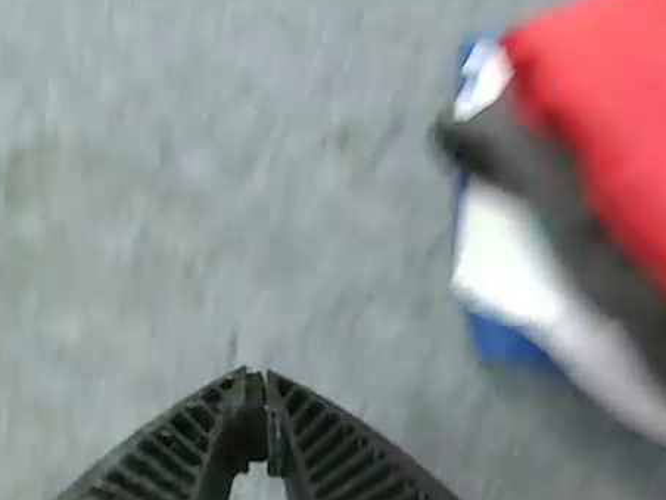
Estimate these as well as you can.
Is point (305, 403) in excess of 22 cm from the lens? Return a boolean.
Answer: false
How far does point (289, 429) lie from the point of view of this shot? Answer in a sentence.
Answer: The distance from the camera to point (289, 429) is 11.0 cm.
What's the distance to point (529, 337) from the camera position? Answer in a sentence.
Answer: In camera coordinates, point (529, 337) has a depth of 22.9 cm.
How far do you reckon point (305, 403) is from point (352, 30)? Answer in a sentence.
Answer: The direct distance between point (305, 403) and point (352, 30) works out to 21.0 cm.
Between point (289, 429) and point (529, 337), what's the distance? Answer in a sentence.
Answer: As the crow flies, point (289, 429) to point (529, 337) is 14.0 cm.
Tell me the distance from the camera to point (11, 149). Answer in a sentence.
Answer: Looking through the camera, point (11, 149) is about 23.6 cm away.
Can you estimate how far point (357, 394) is from point (11, 149)? Answer in a sentence.
Answer: The estimated distance from point (357, 394) to point (11, 149) is 14.9 cm.
